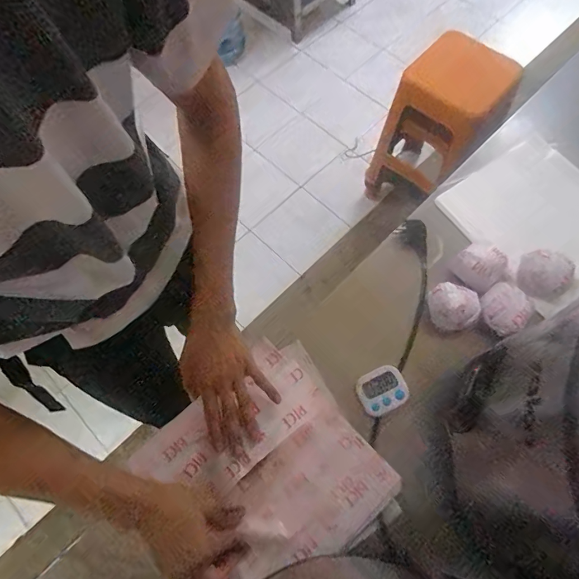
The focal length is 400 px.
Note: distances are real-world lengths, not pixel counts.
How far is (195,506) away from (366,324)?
0.447 meters

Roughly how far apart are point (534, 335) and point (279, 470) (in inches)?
14.69

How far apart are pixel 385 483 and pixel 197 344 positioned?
0.310 meters

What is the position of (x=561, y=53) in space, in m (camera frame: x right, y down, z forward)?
(0.774, -0.667, 1.070)

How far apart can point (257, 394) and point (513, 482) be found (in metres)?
0.334

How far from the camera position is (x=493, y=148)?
31.94 inches

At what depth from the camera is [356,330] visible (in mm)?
799

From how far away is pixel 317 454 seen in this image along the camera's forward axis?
545 mm

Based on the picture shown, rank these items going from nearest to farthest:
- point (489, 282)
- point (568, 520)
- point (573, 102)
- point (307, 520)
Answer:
point (568, 520) < point (307, 520) < point (489, 282) < point (573, 102)

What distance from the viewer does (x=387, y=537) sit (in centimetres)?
49.9

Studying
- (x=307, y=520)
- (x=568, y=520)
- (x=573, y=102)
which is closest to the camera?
(x=568, y=520)

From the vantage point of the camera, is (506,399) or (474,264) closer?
(506,399)

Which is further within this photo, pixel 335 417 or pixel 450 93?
pixel 450 93

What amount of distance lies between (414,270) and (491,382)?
274 mm

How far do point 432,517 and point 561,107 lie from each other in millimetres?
1230

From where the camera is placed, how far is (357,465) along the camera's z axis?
0.530 metres

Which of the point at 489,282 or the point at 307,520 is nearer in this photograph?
the point at 307,520

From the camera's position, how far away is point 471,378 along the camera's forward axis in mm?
519

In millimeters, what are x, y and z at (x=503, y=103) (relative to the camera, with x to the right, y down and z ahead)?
(627, -543, 1117)

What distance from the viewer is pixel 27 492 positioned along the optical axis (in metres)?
0.412

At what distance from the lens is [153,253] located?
55.4 cm

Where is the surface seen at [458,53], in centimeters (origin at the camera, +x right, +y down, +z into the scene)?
(52.0, -72.1, 118.0)

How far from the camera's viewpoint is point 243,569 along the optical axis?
492mm
